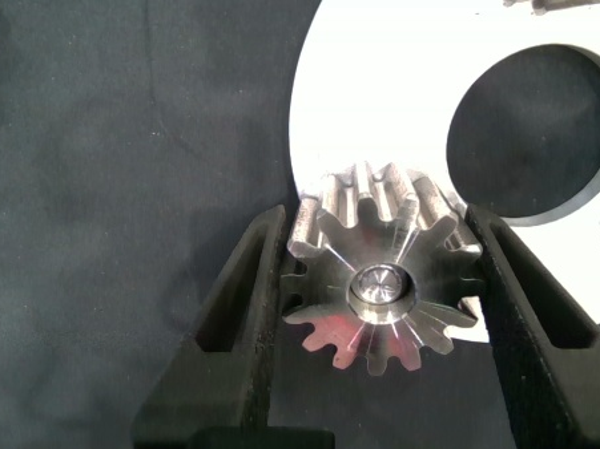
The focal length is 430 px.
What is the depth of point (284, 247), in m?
0.116
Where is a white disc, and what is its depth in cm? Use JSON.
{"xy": [383, 81], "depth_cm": 11.3}
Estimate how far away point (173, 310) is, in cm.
15.5
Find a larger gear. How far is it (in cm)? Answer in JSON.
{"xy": [383, 245], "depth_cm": 9.9}
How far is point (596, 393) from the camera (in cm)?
6.7
